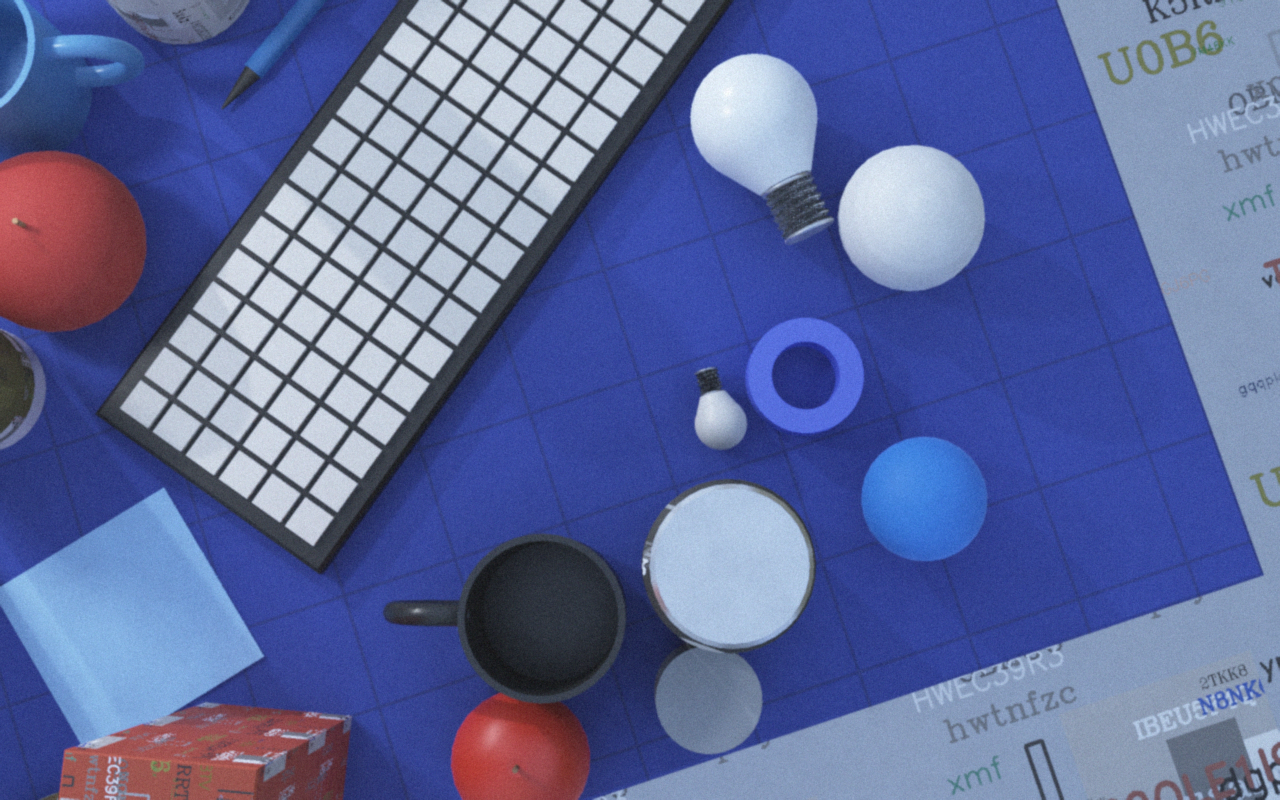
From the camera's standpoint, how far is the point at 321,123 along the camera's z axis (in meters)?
0.805

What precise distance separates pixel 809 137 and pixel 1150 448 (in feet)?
0.723

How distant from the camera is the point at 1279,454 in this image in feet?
4.760

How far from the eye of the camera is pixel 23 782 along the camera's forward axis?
790 mm

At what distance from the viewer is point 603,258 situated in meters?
0.814

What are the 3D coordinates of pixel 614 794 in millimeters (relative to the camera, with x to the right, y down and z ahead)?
(-21, 331, 1422)

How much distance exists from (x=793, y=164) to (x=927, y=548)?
18.4cm

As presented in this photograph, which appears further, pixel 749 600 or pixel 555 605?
pixel 555 605

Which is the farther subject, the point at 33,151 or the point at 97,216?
the point at 33,151

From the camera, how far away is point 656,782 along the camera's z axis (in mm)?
1423

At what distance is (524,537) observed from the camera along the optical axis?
70.9 cm

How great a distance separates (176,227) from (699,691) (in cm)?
33.4

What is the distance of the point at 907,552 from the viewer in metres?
0.762

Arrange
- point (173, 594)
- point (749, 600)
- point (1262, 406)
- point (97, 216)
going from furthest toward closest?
point (1262, 406) → point (173, 594) → point (97, 216) → point (749, 600)

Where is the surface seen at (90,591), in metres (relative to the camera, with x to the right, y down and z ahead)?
(-0.258, 0.090, 0.796)

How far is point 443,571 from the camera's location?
800mm

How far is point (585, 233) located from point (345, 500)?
0.559 ft
